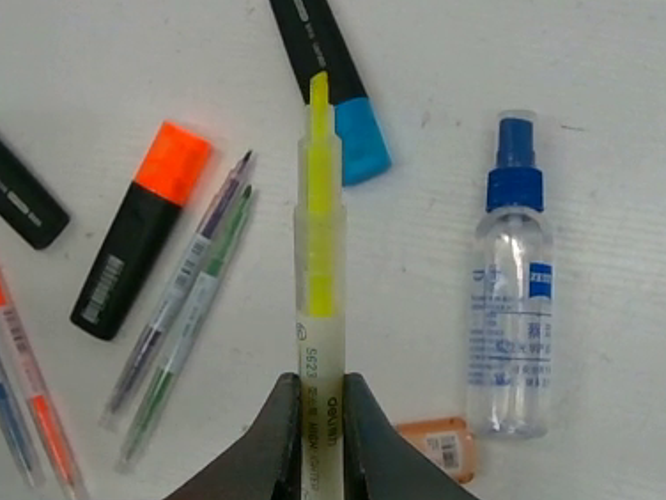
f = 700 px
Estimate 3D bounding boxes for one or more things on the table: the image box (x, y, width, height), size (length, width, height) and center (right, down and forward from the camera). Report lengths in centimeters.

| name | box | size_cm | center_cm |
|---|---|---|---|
| orange highlighter | [69, 122, 144, 218] | [10.3, 2.6, 1.7] | [-8.8, -0.7, 32.5] |

